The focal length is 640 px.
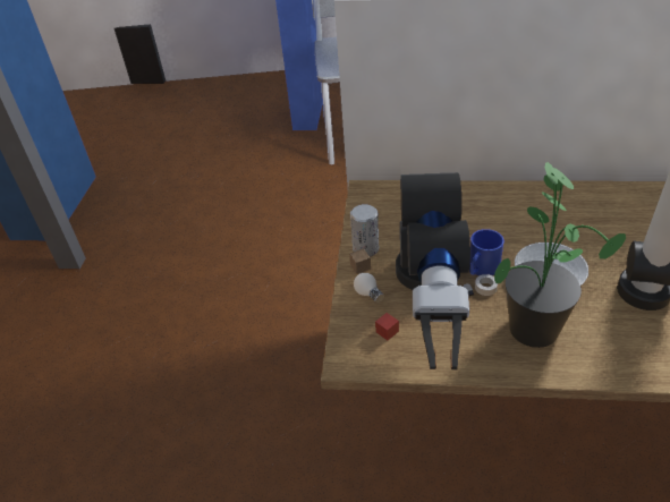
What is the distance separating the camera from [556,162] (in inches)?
69.65

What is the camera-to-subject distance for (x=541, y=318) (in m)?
1.266

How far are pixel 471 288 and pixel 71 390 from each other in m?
1.472

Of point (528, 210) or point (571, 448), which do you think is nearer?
point (528, 210)

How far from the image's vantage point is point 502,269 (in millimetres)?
1215

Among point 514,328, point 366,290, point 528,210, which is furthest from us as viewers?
point 366,290

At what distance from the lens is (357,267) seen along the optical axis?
1541 mm

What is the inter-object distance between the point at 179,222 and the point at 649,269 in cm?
203.6

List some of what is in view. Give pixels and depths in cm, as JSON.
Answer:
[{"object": "mug", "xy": [485, 257], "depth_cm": 147.6}, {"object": "block", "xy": [387, 326], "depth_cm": 137.7}, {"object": "can", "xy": [365, 229], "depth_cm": 152.9}, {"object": "cube", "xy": [359, 261], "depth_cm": 153.1}]

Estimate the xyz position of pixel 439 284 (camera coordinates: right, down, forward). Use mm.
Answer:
(199, 65, 1223)

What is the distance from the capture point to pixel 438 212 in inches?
50.54

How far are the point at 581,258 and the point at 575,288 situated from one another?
227 mm

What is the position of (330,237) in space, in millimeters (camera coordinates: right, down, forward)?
(-19, -57, 2714)

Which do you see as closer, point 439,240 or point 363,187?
point 439,240

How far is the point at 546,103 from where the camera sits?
165.2 cm

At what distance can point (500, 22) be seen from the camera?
4.994 ft

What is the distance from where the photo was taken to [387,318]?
1.393 metres

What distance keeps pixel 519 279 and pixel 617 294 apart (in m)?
0.292
